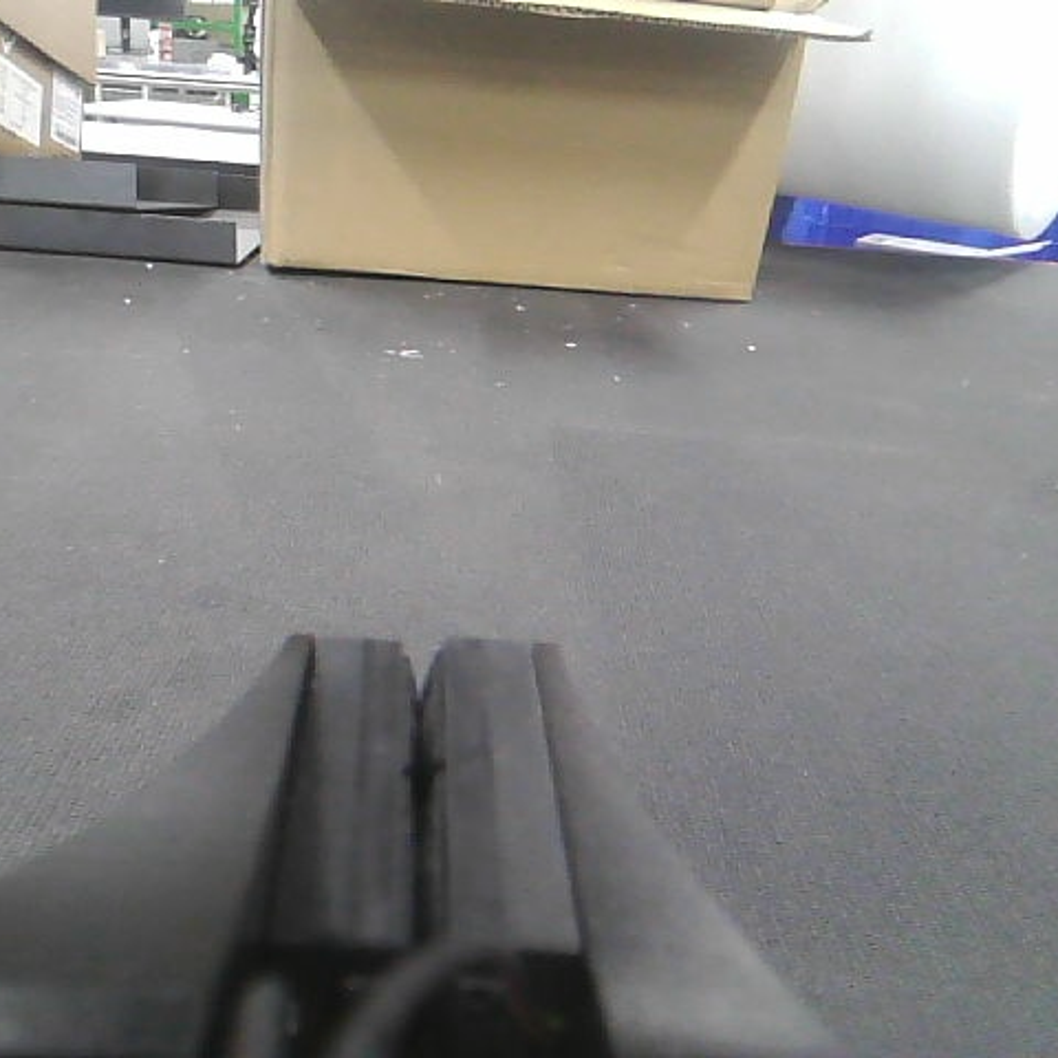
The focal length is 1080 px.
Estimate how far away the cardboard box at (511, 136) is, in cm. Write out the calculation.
Physical span ≈ 43.8 cm
Edge pixels: (266, 119), (780, 156)
Span in the image = sqrt((780 - 266)^2 + (156 - 119)^2) = 515 px
Depth = focal length * physical span / span in the image = 1080 * 43.8 / 515 = 91.9 cm
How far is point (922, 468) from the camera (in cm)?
61.1
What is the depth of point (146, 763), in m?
0.31
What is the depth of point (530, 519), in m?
0.51
